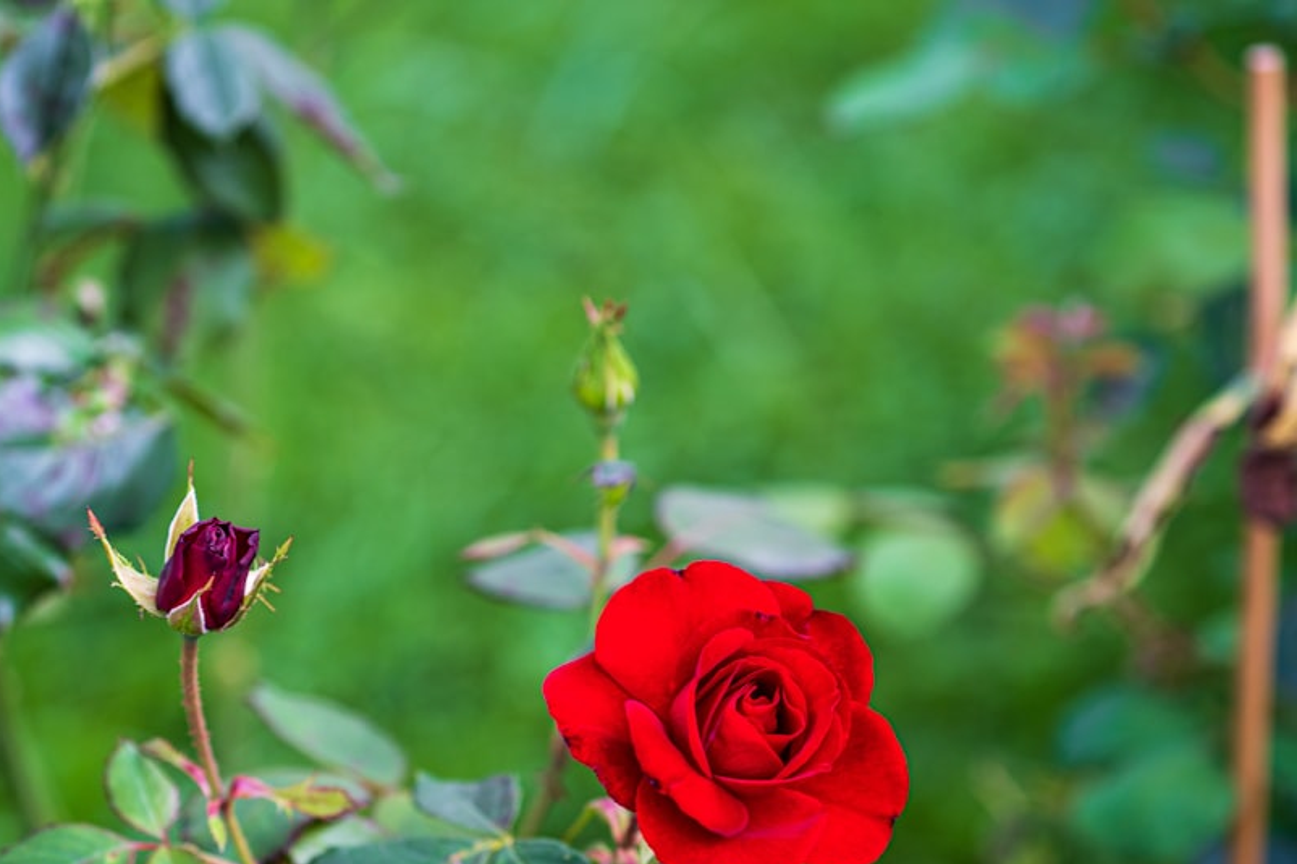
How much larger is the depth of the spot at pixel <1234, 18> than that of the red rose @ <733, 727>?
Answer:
47.7 cm
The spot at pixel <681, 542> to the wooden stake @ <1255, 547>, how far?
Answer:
26.2 cm
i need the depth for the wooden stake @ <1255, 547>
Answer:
82.2 cm
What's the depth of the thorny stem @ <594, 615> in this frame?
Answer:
63.3 cm
